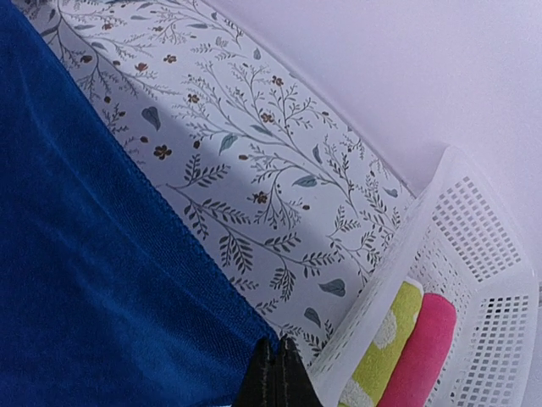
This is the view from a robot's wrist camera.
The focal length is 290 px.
What's the z-distance of the white basket at (x=474, y=246) from the camera?
a: 202 millimeters b: 569 millimeters c: 120 millimeters d: 339 millimeters
Answer: d
What's the z-distance of the surface at (x=302, y=50) from the camera?
a: 382 millimeters b: 184 millimeters c: 89 millimeters
Answer: a
What's the z-distance of the surface at (x=428, y=389) from the camera?
a: 197 millimeters b: 108 millimeters c: 358 millimeters d: 652 millimeters
Answer: a
What's the z-distance of the surface at (x=437, y=214) from the camera?
a: 190 millimeters b: 352 millimeters
Answer: b
What's the z-distance of the surface at (x=116, y=80) from the camera?
a: 177 millimeters b: 276 millimeters
Answer: b
